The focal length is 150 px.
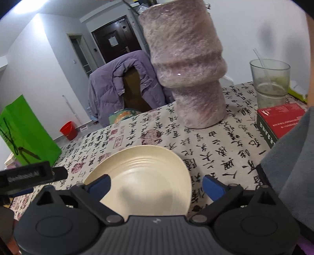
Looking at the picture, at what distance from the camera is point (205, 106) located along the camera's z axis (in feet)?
0.83

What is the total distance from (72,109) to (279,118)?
301.1 cm

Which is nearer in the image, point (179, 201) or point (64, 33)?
point (179, 201)

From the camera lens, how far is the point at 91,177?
253mm

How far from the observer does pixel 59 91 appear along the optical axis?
2206 mm

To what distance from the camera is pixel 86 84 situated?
9.129ft

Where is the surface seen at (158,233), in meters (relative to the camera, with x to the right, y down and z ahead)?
(0.001, 0.034, 0.046)

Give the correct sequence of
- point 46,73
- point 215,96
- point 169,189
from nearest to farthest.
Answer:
point 169,189 < point 215,96 < point 46,73

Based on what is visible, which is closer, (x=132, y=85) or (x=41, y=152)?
(x=41, y=152)

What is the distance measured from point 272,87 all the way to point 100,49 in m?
4.90

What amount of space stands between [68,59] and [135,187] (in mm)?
3177

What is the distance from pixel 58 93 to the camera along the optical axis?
7.329 feet

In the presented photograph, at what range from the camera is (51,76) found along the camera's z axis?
2.00m

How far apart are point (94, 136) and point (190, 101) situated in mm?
330

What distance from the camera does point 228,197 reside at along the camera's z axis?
0.07 metres

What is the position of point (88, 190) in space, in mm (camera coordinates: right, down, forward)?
(-47, 33, 89)

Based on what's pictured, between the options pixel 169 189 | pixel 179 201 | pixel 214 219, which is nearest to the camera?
pixel 214 219

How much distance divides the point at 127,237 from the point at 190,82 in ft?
0.73

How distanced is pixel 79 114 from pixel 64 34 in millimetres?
1988

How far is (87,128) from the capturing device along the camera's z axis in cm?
265.2

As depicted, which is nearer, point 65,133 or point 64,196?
point 64,196

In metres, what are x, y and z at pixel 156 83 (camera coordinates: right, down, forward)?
(-0.006, -0.379, 0.893)

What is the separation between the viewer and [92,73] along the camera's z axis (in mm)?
894
